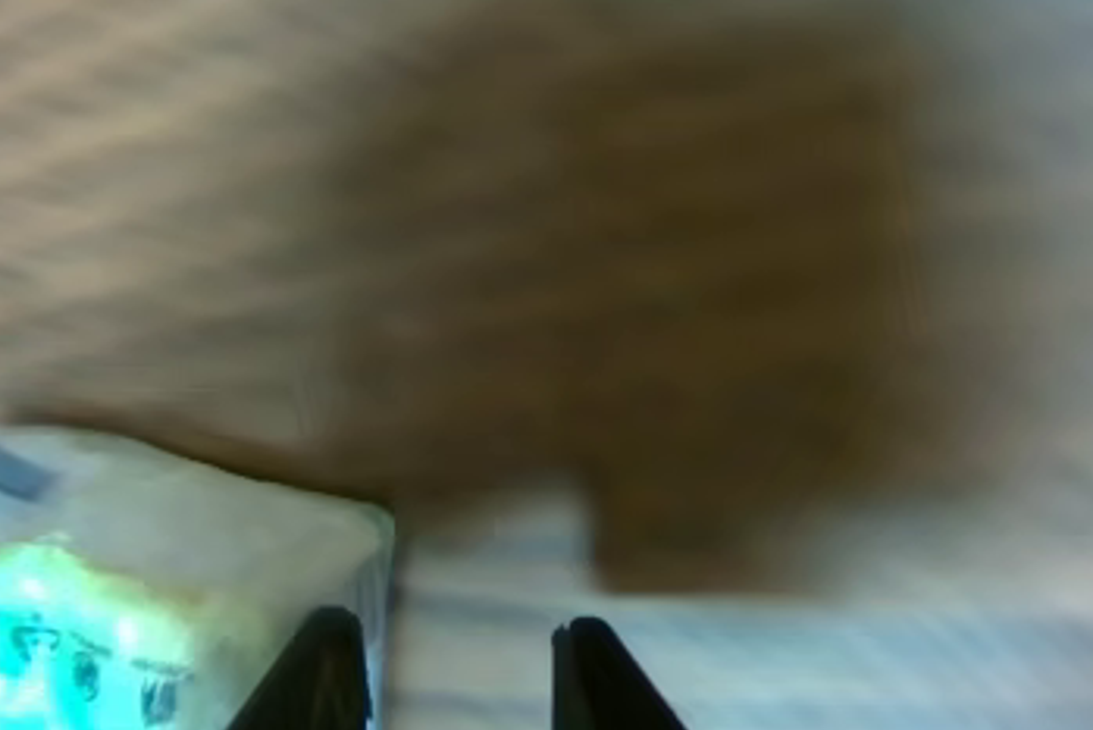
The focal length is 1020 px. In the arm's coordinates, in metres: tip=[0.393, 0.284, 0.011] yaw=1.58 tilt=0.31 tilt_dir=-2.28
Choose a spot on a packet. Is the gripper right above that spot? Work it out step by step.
Packet: pixel (79, 581)
Spot straight below the gripper: (520, 580)
Error right in the image ≈ -0.037 m
Error up in the image ≈ 0.008 m
Image right, in the arm's axes = (cos(yaw), sin(yaw)) = (cos(1.58), sin(1.58)) = (-0.009, 1.000)
Image up, in the arm's axes = (-sin(yaw), cos(yaw)) = (-1.000, -0.009)
Move = error right * image right + error up * image up = -0.037 * (-0.009, 1.000) + 0.008 * (-1.000, -0.009) = (-0.008, -0.037) m
Target = tip + move = (0.393, 0.284) + (-0.008, -0.037) = (0.385, 0.247) m
Length of the move = sqrt((-0.008)^2 + (-0.037)^2) = 0.038 m
Lined up (within 0.02 m)? 0.038 >= 0.02, so no
